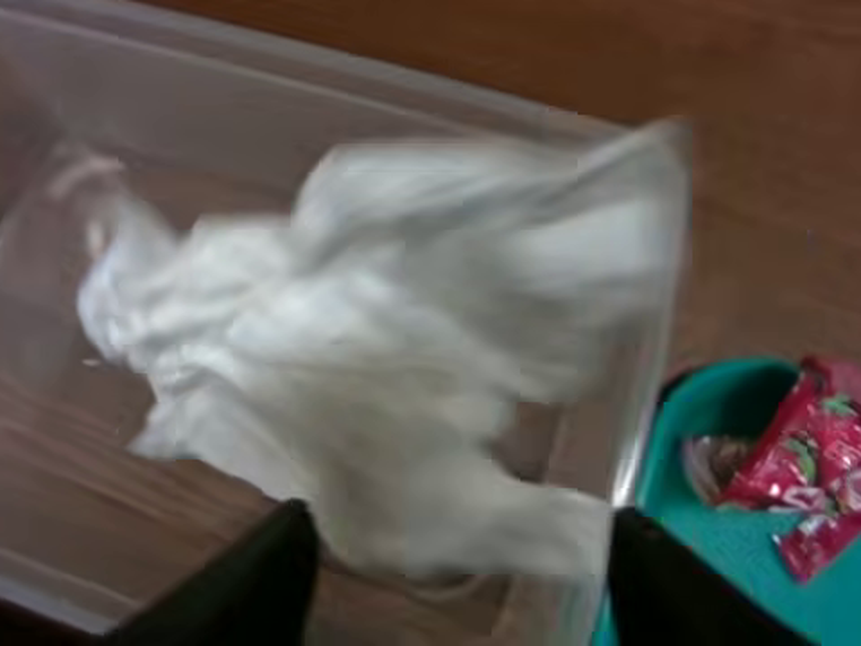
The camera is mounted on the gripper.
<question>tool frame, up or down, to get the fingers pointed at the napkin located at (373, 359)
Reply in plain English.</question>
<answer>In gripper coordinates, the vertical direction toward the napkin located at (373, 359) is down.</answer>
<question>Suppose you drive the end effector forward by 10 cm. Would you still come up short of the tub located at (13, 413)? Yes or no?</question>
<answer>Yes</answer>
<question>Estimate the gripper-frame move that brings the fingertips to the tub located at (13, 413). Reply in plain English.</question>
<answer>The hand-frame displacement from the fingertips to the tub located at (13, 413) is 21.2 cm left, 8.5 cm down and 15.5 cm forward.</answer>
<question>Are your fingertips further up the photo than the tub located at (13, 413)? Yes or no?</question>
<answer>No.</answer>
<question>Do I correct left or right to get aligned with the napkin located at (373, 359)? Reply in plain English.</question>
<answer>The lateral correction needed for the napkin located at (373, 359) is to the left.</answer>
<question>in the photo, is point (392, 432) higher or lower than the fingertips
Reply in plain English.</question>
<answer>In the photo, point (392, 432) appears higher than the fingertips.</answer>
